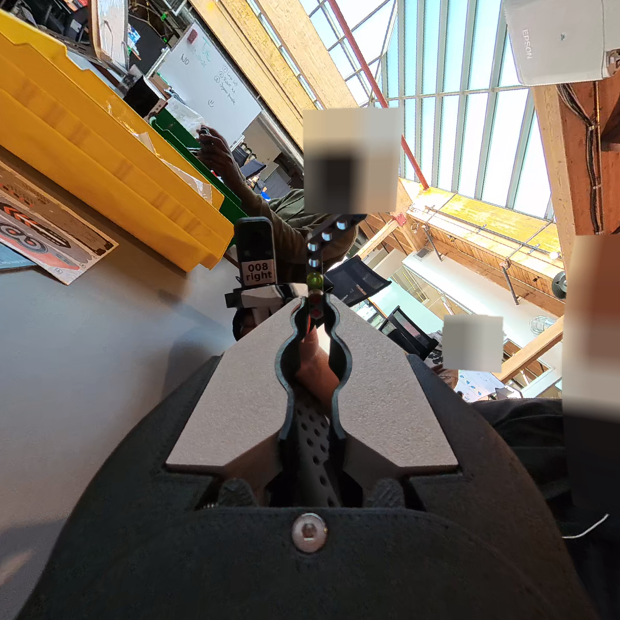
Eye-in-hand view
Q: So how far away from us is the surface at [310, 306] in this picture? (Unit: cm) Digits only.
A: 13.6
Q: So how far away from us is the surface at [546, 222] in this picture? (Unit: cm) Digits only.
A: 496.4
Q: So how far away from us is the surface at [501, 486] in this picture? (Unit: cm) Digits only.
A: 5.7
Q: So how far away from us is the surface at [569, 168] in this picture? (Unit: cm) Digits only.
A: 258.7
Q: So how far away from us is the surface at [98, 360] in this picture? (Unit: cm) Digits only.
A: 21.4
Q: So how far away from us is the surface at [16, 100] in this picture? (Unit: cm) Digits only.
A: 31.0
